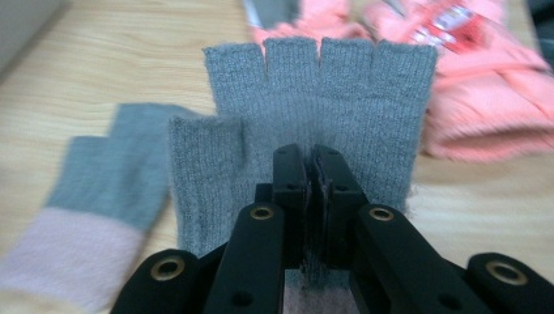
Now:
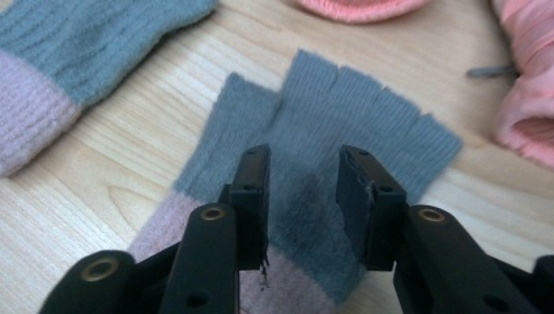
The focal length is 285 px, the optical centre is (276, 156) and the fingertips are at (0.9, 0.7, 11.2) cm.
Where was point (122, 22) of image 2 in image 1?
[152, 160]
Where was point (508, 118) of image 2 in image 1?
[432, 140]
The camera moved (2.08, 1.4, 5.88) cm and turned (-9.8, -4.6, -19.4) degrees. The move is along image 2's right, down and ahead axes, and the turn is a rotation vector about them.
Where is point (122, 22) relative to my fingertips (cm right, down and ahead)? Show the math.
Match in image 1: (152, 160)
Lens distortion: small
Without the rotation = (152, 160) rotated by (9.8, 4.6, 19.4) degrees = (189, 75)
Parallax in x = 189 − 122 = 67 px
Pixels from centre = 189 − 276 = -87 px
Depth = (focal length × move right − pixels from centre × move ahead) ÷ parallax = (285 × 2.08 − (-87) × 5.88) ÷ 67 = (592.8 − (-511.56)) ÷ 67 = 1104.36 ÷ 67 = 16.5 cm
Right of the camera ≈ -9.1 cm
Down from the camera ≈ -7.8 cm
Offset = (right, down, depth) − fingertips = (-9.1, -7.8, 16.5) − (0.9, 0.7, 11.2) = (-10.0, -8.5, 5.3) cm
Between the fingers? no
